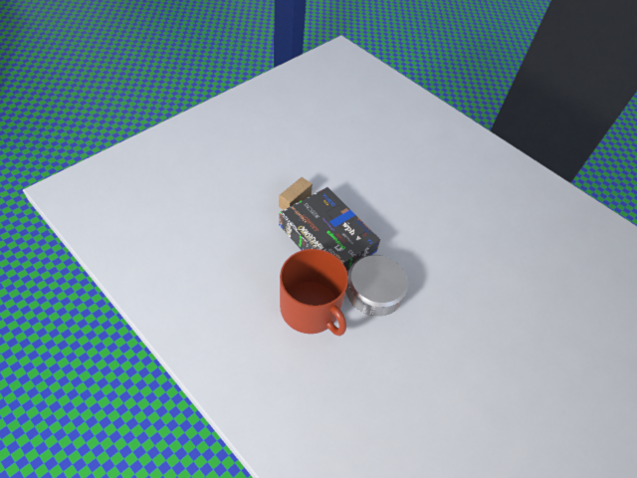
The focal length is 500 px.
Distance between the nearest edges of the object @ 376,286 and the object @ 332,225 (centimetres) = 0.7 centimetres
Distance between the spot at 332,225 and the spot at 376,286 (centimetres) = 11.8 centimetres
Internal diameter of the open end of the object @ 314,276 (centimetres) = 8.2 centimetres
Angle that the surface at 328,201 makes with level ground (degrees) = 0 degrees
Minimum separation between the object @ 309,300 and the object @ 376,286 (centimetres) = 1.2 centimetres
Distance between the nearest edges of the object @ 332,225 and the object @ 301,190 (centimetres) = 0.9 centimetres
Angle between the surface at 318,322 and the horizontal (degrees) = 88 degrees
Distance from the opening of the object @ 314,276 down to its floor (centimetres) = 7.6 centimetres
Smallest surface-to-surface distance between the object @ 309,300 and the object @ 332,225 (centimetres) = 0.7 centimetres
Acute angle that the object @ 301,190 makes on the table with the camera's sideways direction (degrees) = 51 degrees
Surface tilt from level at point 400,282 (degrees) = 2 degrees
